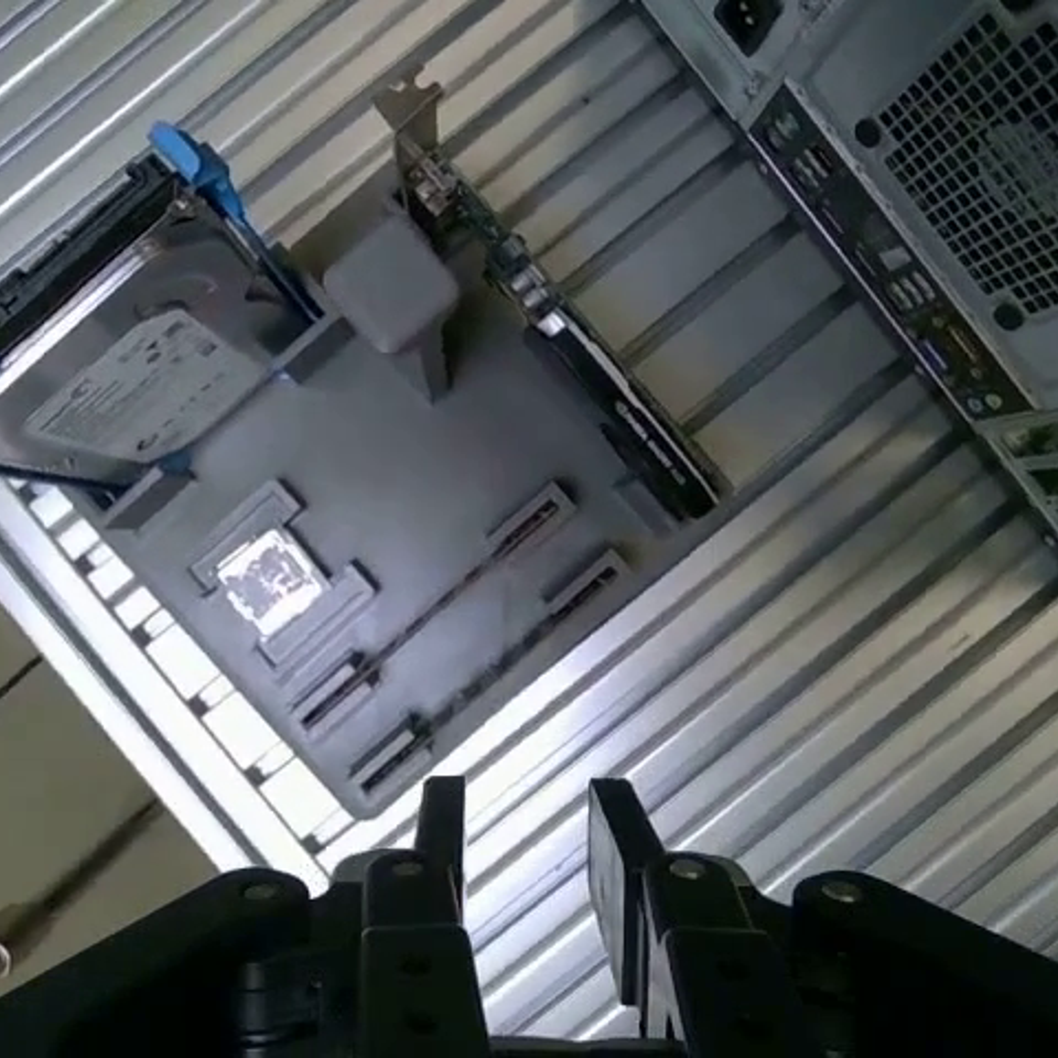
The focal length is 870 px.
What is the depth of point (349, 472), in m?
0.369
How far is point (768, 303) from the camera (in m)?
0.376
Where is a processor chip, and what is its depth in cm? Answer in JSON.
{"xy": [274, 583], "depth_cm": 35.9}
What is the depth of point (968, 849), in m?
0.384
